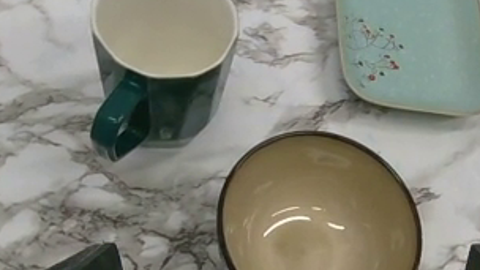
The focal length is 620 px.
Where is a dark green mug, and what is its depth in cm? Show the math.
Location: (165, 21)
Opposite edges: (98, 62), (229, 62)
Apparent span = 229 - 98 = 131 px
Physical span: about 7.5 cm
Distance from the camera = focal length * physical span / apparent span = 620 * 7.5 / 131 = 35.5 cm
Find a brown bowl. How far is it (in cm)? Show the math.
Location: (319, 229)
Opposite edges: (218, 230), (420, 230)
Apparent span = 420 - 218 = 202 px
Physical span: about 12.8 cm
Distance from the camera = focal length * physical span / apparent span = 620 * 12.8 / 202 = 39.3 cm
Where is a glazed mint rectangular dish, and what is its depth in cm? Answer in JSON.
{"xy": [414, 49], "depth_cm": 53.8}
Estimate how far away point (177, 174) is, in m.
0.441
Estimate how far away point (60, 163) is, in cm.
42.2
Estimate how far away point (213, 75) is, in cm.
36.2
